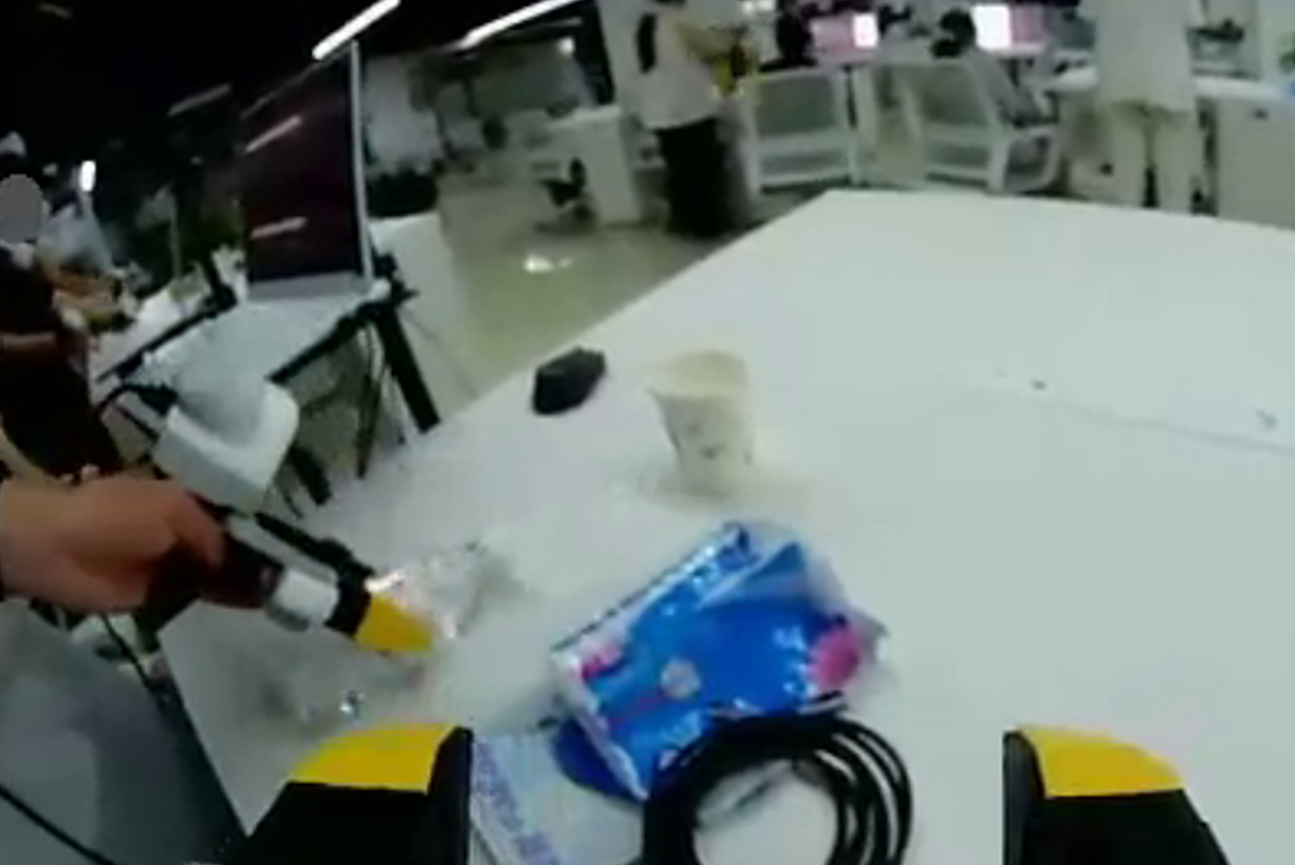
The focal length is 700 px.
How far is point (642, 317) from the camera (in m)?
0.819
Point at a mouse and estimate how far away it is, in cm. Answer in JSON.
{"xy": [573, 373], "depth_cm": 64.4}
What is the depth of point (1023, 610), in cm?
34.1
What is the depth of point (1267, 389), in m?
0.452
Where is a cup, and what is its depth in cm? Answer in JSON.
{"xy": [711, 442], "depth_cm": 46.3}
